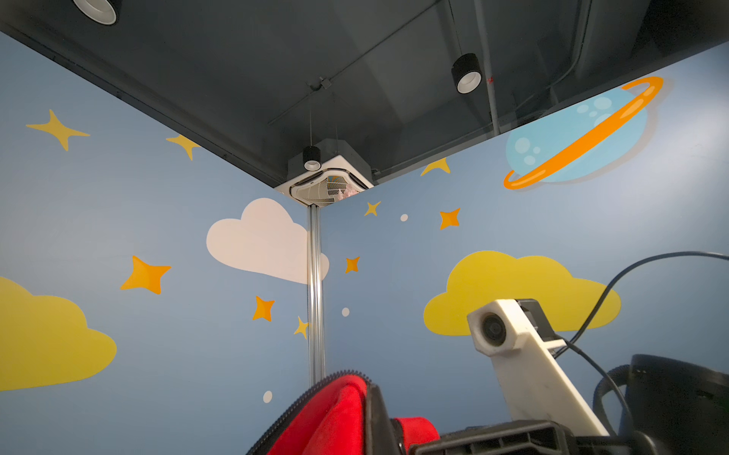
- spatial distance the surface at <476, 403> to the surface at <621, 350>: 267 millimetres
- farther item, the surface at <83, 119> vs the surface at <431, 212>: the surface at <431, 212>
- farthest of the surface at <476, 403> and the surface at <89, 130>: the surface at <476, 403>
